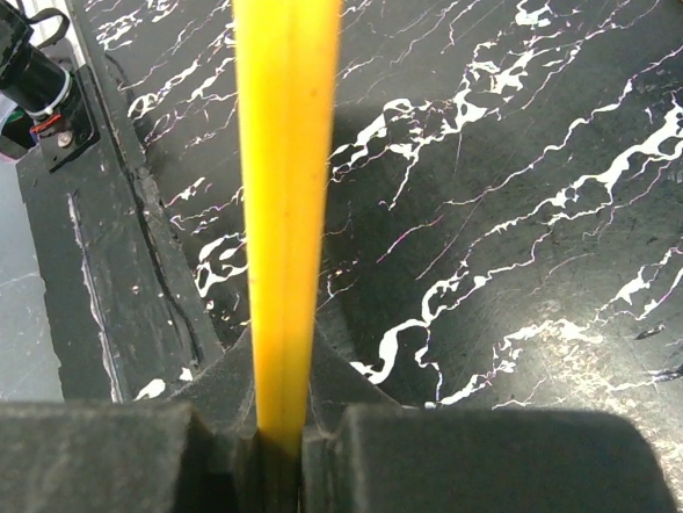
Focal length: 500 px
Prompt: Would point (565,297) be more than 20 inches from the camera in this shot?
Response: No.

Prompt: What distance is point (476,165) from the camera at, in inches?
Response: Around 13.7 inches.

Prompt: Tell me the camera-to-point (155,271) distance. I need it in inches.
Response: Around 16.3 inches.

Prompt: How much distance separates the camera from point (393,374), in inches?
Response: Around 12.5 inches.

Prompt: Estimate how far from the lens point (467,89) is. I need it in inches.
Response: Around 14.5 inches.

